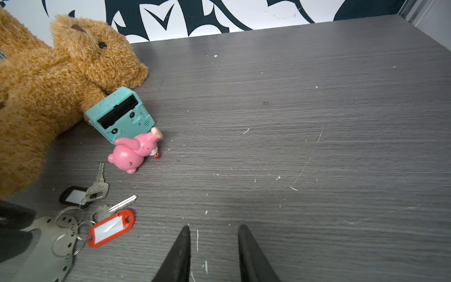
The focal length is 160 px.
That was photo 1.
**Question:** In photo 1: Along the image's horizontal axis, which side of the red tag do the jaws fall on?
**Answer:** Right.

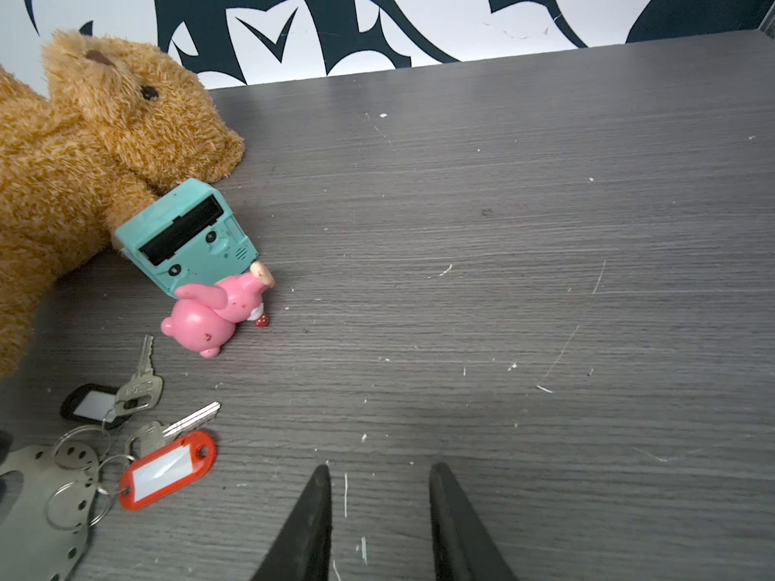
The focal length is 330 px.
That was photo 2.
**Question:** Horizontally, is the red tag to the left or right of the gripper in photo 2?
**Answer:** Left.

